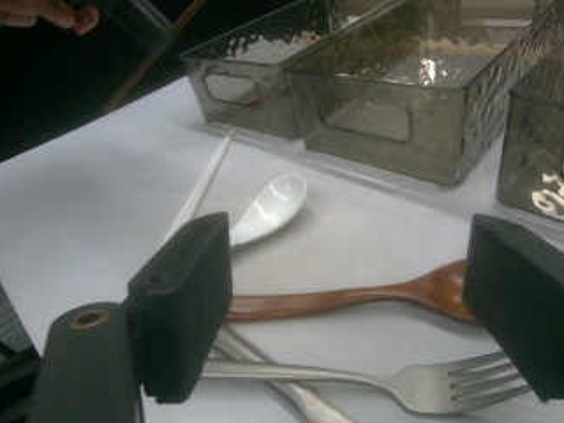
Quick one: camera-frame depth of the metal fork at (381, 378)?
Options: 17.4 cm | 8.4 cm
17.4 cm
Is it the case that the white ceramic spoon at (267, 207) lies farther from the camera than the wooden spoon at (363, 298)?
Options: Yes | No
Yes
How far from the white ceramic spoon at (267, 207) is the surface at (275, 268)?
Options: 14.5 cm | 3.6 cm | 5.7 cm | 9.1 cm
5.7 cm
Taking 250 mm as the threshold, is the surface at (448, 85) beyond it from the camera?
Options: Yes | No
Yes
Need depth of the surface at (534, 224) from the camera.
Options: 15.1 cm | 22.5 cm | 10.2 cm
22.5 cm
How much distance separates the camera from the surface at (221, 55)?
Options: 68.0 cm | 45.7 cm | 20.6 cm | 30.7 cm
45.7 cm
